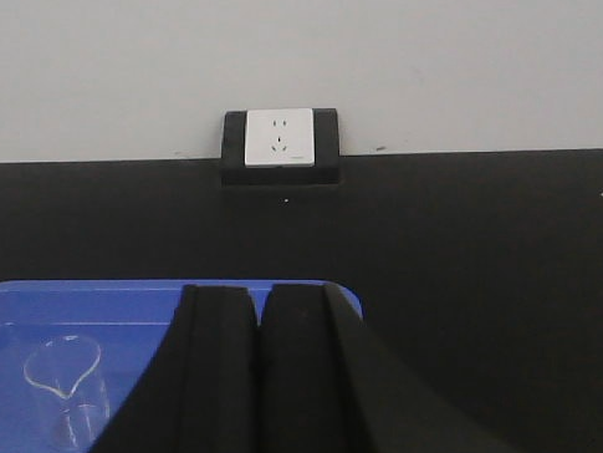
Q: Guess how far the wall socket at (279, 135) is from the lens. [millimeters]
A: 774
Q: What gripper opening do I need for the wall socket at (279, 135)? [millimeters]
A: 86
